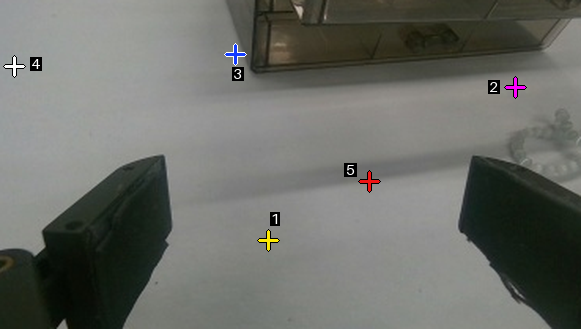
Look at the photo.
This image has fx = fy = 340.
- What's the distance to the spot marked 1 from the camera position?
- The depth of the spot marked 1 is 14.5 centimeters.
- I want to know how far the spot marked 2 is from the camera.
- Seen from the camera, the spot marked 2 lies at a depth of 23.7 centimeters.
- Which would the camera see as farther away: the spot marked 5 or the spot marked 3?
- Of the spot marked 5 and the spot marked 3, the more remote from the camera is the spot marked 3.
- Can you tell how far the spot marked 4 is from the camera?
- The z-distance from the camera to the spot marked 4 is 19.0 centimeters.
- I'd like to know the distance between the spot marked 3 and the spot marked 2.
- In the real scene, the spot marked 3 and the spot marked 2 are separated by 19.1 centimeters, point to point.
